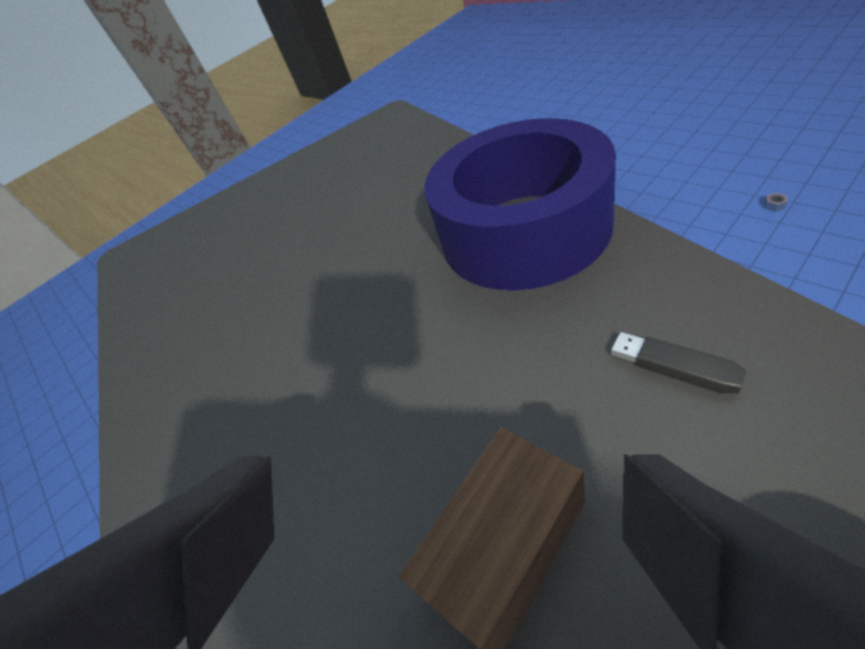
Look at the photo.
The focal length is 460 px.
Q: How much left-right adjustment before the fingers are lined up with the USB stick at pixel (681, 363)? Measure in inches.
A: 4.2 inches right
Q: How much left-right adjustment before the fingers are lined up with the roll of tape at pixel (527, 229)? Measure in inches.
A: 1.7 inches right
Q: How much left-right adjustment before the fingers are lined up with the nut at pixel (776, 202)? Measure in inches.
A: 7.6 inches right
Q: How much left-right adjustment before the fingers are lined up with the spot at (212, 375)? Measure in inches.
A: 5.8 inches left
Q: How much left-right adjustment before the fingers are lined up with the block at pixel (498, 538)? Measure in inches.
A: 0.7 inches right
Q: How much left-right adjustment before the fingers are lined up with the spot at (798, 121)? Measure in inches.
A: 9.4 inches right
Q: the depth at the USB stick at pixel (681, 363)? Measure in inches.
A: about 8.1 inches
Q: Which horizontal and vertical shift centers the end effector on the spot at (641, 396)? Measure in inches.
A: 3.5 inches right; 0.3 inches up
